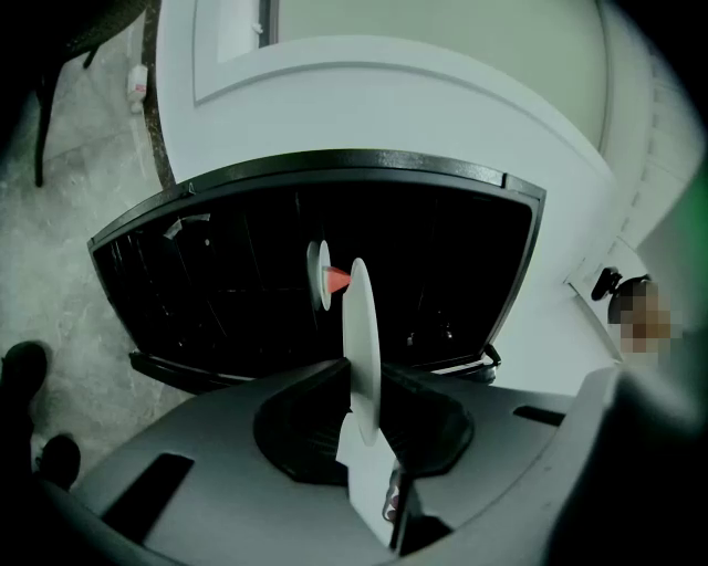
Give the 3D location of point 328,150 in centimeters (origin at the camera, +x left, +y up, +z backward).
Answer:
(2.7, 12.7, -13.5)

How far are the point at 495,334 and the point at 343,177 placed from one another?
1.288 feet

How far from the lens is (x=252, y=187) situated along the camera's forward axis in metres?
0.146

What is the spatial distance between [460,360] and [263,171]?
460mm

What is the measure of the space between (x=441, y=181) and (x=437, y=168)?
15 millimetres

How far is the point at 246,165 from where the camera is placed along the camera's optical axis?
0.432ft

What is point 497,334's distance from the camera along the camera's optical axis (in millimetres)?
285

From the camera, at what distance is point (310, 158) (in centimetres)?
13.7

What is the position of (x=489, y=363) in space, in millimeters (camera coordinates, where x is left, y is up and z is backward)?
(-300, -182, -297)

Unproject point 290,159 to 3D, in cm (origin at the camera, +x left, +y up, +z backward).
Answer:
(6.4, 12.0, -13.5)

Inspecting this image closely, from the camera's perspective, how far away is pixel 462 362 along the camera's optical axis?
1.011ft

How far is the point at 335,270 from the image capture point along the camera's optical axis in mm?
322

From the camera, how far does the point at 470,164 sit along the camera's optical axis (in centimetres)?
14.4

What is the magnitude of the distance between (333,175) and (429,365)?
14.40 inches

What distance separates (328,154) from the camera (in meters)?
0.137

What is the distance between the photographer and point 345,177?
0.150 meters
